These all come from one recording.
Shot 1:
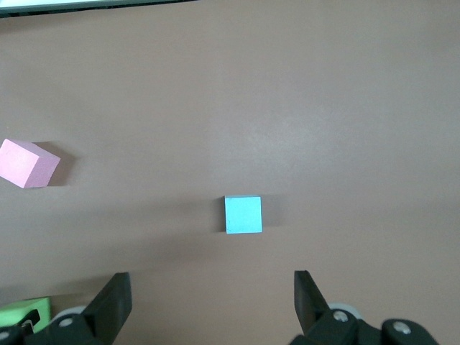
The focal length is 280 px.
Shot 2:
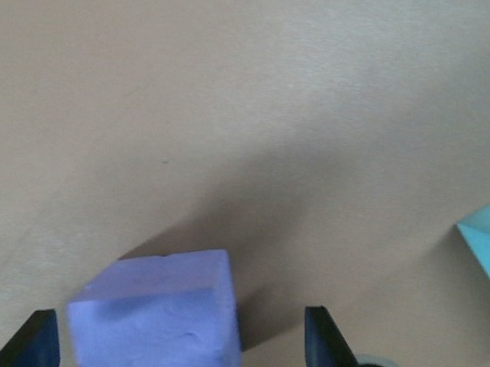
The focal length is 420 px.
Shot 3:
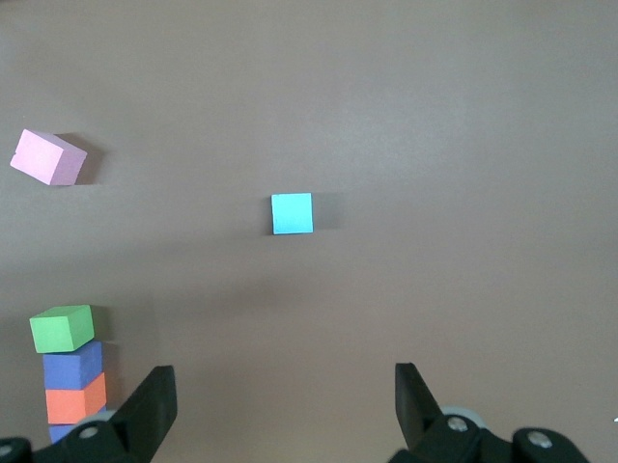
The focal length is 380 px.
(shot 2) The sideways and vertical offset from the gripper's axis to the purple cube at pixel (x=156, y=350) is 1.0 cm to the left and 1.3 cm down.
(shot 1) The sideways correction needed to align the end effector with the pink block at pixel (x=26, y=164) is 32.4 cm to the left.
